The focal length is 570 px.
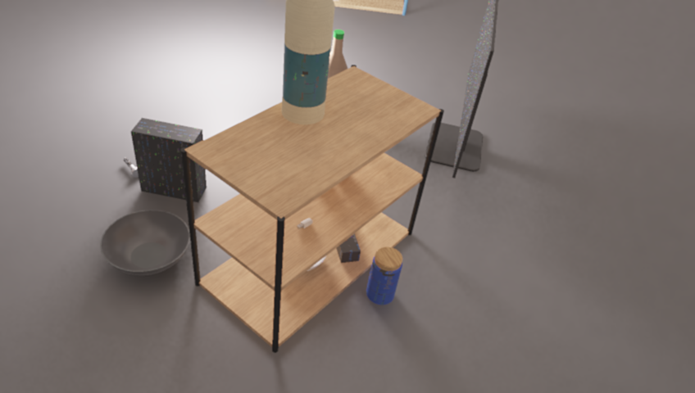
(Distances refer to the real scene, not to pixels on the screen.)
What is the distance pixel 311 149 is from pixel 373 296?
1.309 feet

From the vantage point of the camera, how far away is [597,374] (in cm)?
122.3

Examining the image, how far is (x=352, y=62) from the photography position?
7.021 ft

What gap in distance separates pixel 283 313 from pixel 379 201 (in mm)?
325

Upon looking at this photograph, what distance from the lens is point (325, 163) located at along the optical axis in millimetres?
1050

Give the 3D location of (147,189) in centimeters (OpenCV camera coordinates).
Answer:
(-52.2, -1.8, 148.3)

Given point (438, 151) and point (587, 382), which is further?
point (438, 151)

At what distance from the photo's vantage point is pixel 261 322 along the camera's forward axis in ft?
3.98

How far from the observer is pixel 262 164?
1.03 m

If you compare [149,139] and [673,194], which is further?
[673,194]

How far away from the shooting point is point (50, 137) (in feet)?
5.30

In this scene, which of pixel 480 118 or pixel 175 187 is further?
pixel 480 118

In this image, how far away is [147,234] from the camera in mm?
1367

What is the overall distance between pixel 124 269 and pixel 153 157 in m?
0.32

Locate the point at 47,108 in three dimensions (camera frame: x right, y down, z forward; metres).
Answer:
(-0.909, -0.267, 1.717)

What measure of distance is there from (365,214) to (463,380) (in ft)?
1.32

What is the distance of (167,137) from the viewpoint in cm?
136.3
